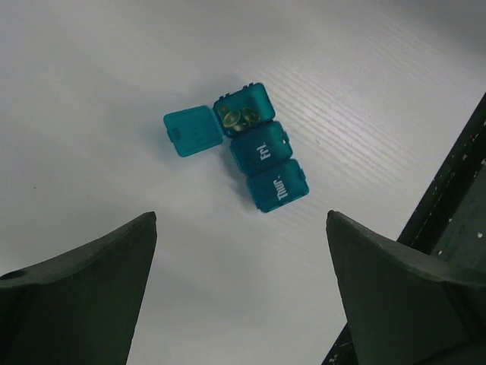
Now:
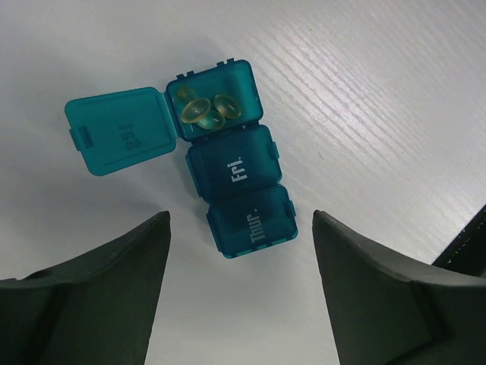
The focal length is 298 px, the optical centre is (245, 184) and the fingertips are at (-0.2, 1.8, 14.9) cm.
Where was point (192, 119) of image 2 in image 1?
[230, 124]
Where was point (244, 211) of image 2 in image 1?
[271, 178]
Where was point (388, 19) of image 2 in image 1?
[347, 47]
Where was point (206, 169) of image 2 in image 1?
[243, 153]
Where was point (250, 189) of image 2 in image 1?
[273, 163]
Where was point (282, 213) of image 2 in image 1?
[296, 177]
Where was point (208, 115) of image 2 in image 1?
[239, 121]
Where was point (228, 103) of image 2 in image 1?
[251, 112]
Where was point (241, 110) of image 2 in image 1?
[260, 115]
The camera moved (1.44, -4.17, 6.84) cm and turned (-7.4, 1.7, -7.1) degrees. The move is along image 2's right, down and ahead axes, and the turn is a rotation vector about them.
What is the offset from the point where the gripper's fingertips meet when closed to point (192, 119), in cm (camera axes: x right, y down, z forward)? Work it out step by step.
Same point in image 1: (230, 124)
Lens distortion: small
Without the rotation = (230, 124) rotated by (7.4, -1.7, 7.1) degrees = (231, 81)
Disparity in x = 231 - 192 = 39 px
Pixels from centre = 231 - 245 = -14 px
Depth = (focal length * move right - pixels from centre * move ahead) / disparity = (298 * 1.44 - (-14) * 6.84) / 39 = (429.12 - (-95.76)) / 39 = 524.88 / 39 = 13.5 cm
Right of the camera = (x - centre x) * depth / focal length = (192 - 245) * 13.5 / 298 = -2.4 cm
Down from the camera = (y - centre y) * depth / focal length = (119 - 184) * 13.5 / 298 = -2.9 cm
Offset = (right, down, depth) - fingertips = (-2.4, -2.9, 13.5) - (-0.2, 1.8, 14.9) = (-2.2, -4.7, -1.4) cm
Between the fingers? no
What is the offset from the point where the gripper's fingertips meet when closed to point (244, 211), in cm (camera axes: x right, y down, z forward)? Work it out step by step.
Same point in image 1: (271, 178)
Lens distortion: small
Without the rotation = (271, 178) rotated by (7.4, -1.7, 7.1) degrees = (265, 142)
Disparity in y = 142 - 211 = -69 px
Pixels from centre = 142 - 184 = -42 px
Depth = (focal length * move down - pixels from centre * move ahead) / disparity = (298 * (-4.17) - (-42) * 6.84) / (-69) = (-1242.66 - (-287.28)) / (-69) = -955.38 / (-69) = 13.8 cm
Right of the camera = (x - centre x) * depth / focal length = (244 - 245) * 13.8 / 298 = 0.0 cm
Down from the camera = (y - centre y) * depth / focal length = (211 - 184) * 13.8 / 298 = 1.3 cm
Offset = (right, down, depth) - fingertips = (0.0, 1.3, 13.8) - (-0.2, 1.8, 14.9) = (0.2, -0.5, -1.1) cm
Between the fingers? maybe
